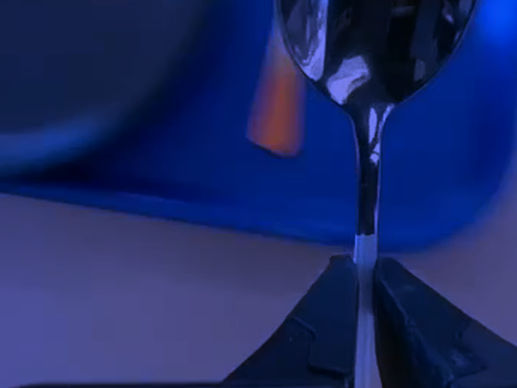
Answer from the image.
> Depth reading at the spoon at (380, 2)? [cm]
9.7 cm
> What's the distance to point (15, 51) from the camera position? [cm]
30.0 cm
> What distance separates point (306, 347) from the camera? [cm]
6.5 cm
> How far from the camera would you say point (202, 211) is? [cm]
27.3 cm
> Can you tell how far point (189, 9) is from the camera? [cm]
28.3 cm
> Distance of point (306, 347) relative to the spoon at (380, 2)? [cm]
7.0 cm
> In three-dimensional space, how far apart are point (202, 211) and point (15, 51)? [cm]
14.3 cm
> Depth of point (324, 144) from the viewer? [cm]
26.7 cm
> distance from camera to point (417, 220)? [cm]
25.2 cm
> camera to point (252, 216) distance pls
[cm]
26.8 cm
